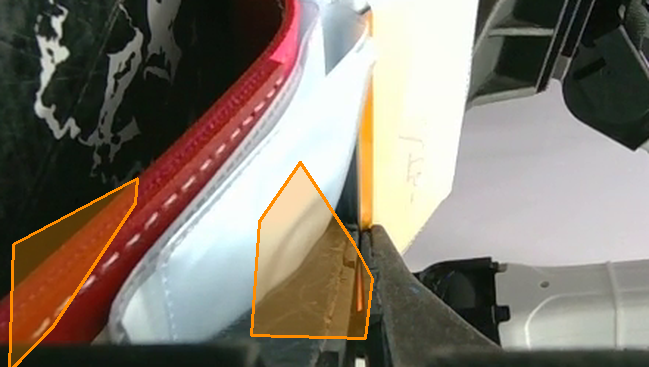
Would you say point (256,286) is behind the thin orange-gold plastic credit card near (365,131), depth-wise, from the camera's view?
no

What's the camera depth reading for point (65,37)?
Around 79 millimeters.

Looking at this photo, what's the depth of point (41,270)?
It's about 70 millimeters away.

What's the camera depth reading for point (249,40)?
123 millimeters.

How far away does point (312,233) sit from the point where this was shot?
Its depth is about 114 millimeters.

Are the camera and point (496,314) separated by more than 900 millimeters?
no

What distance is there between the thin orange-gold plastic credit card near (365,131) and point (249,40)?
Around 29 millimeters, point to point.

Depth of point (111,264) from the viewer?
The camera is 72 millimeters from point (111,264).

